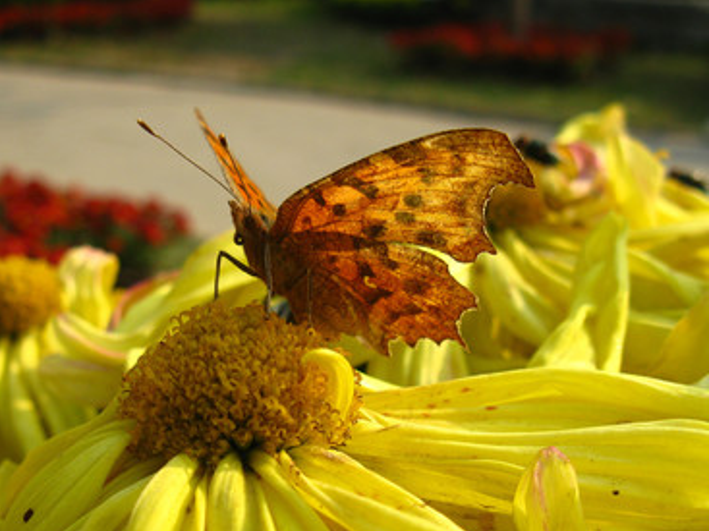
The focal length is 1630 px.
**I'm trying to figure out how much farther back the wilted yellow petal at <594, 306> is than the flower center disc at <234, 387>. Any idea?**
35 millimeters

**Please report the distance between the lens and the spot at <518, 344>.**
207 millimeters

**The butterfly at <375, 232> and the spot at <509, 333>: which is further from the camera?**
The spot at <509, 333>

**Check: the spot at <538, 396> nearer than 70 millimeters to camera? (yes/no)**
No

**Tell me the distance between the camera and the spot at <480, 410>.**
168 millimeters

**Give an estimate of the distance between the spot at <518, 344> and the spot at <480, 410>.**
40 millimeters

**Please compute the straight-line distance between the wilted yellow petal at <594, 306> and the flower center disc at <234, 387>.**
56 millimeters

